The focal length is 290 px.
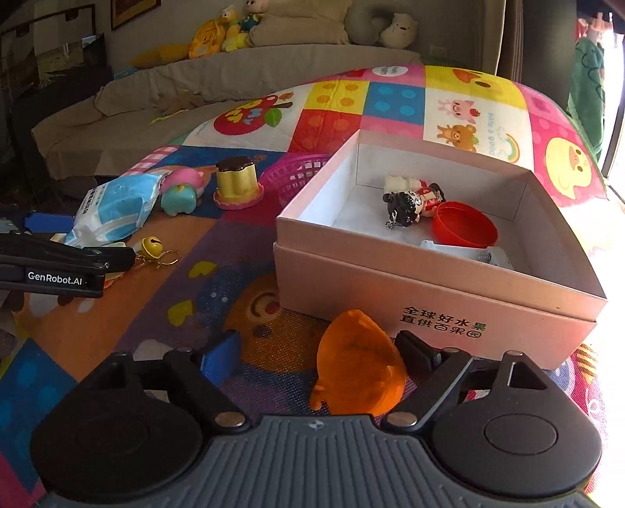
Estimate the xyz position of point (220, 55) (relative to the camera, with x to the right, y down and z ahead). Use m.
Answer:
(-0.480, -1.046, 1.131)

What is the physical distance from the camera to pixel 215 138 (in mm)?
443

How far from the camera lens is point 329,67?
1.005 m

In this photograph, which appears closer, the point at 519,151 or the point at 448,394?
the point at 448,394

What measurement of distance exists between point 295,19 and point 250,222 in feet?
4.179

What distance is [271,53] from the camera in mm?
1050

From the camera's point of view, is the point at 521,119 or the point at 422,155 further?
the point at 521,119

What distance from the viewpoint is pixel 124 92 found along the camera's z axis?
1437 millimetres

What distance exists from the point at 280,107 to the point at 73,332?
0.448 metres

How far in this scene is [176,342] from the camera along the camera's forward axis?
0.167m

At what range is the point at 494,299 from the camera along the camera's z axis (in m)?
0.127

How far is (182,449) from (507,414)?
0.231 ft

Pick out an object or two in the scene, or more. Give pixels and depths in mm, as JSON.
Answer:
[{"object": "orange cup", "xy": [358, 381], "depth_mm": 108}]

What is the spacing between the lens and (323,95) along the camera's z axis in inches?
17.44

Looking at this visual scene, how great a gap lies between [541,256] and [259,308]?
9.35 inches

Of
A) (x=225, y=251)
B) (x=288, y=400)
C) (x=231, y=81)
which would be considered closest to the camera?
(x=288, y=400)

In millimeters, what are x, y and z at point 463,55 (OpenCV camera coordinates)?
(637, -899, 897)

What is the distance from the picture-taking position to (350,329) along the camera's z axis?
0.122m
